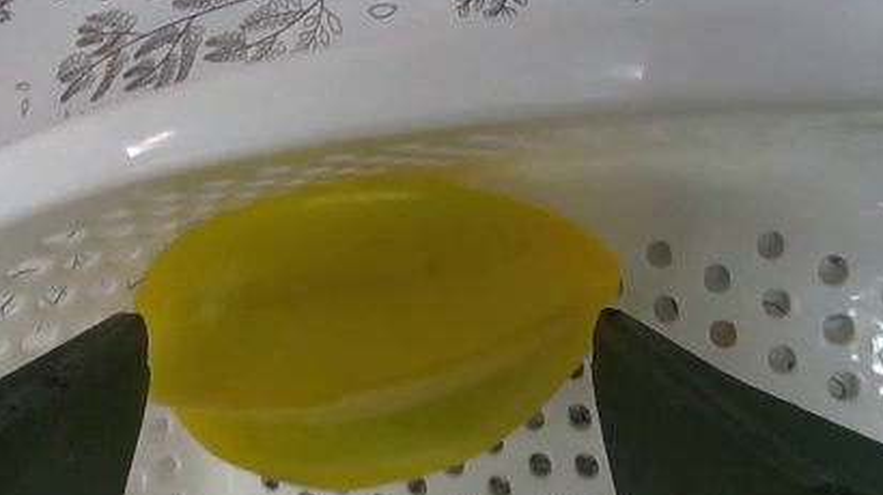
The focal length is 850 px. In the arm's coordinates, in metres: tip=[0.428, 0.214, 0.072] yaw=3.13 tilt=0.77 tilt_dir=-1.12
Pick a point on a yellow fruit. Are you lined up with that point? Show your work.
Yellow fruit: at (356, 334)
Where the gripper would land if lowered straight down: (375, 331)
Gap right in the image ≈ -0.003 m
Gap up in the image ≈ -0.001 m
Image right, in the arm's axes = (cos(yaw), sin(yaw)) = (cos(3.13), sin(3.13)) = (-1.000, 0.012)
Image up, in the arm's axes = (-sin(yaw), cos(yaw)) = (-0.012, -1.000)
Move = gap right · image right + gap up · image up = -0.003 · (-1.000, 0.012) + (-0.001) · (-0.012, -1.000) = (0.003, 0.001) m
Goal = tip + move = (0.428, 0.214) + (0.003, 0.001) = (0.431, 0.215) m
Length of the move = √(0.003² + 0.001²) = 0.003 m
Lined up (within 0.02 m)? 0.003 < 0.02, so yes
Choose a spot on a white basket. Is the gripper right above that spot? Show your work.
White basket: at (823, 179)
Where the gripper would land if lowered straight down: (375, 331)
Gap right in the image ≈ 0.073 m
Gap up in the image ≈ 0.026 m
Image right, in the arm's axes = (cos(yaw), sin(yaw)) = (cos(3.13), sin(3.13)) = (-1.000, 0.012)
Image up, in the arm's axes = (-sin(yaw), cos(yaw)) = (-0.012, -1.000)
Move = gap right · image right + gap up · image up = 0.073 · (-1.000, 0.012) + 0.026 · (-0.012, -1.000) = (-0.073, -0.025) m
Goal = tip + move = (0.428, 0.214) + (-0.073, -0.025) = (0.355, 0.189) m
Length of the move = √((-0.073)² + (-0.025)²) = 0.077 m
Lined up (within 0.02 m)? 0.077 ≥ 0.02, so no
